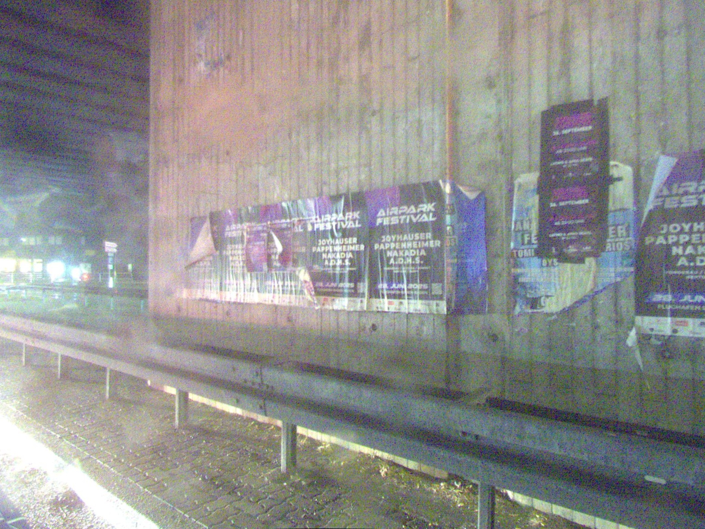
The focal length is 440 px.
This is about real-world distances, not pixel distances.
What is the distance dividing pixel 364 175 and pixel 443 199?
25.8 inches

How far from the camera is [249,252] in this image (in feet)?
12.7

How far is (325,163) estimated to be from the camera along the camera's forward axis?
11.2 feet

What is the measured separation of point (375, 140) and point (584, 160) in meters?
1.34

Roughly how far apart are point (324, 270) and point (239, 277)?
3.33ft

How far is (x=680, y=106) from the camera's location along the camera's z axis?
2136 millimetres

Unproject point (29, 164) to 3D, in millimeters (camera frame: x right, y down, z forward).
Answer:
(-10886, -3275, 14235)

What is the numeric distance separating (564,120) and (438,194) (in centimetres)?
78

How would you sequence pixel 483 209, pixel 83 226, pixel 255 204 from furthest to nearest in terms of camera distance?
pixel 83 226, pixel 255 204, pixel 483 209

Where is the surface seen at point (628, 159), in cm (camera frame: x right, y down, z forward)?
(135, -50, 224)

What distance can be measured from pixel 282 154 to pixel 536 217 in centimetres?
209

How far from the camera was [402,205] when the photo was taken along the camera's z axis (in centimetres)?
297

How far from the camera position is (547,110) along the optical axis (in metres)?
2.48

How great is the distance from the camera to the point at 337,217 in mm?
3304

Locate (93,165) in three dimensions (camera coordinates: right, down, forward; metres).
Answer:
(-8.87, -3.28, 14.54)

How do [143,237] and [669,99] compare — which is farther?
[143,237]

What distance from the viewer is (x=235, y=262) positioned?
398 centimetres

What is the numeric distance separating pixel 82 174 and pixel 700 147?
18.6 m

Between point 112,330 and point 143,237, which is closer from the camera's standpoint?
point 143,237

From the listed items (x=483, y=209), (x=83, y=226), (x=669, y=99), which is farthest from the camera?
(x=83, y=226)

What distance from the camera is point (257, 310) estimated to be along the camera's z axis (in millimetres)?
3770

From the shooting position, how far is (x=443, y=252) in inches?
111

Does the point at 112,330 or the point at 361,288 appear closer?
the point at 361,288
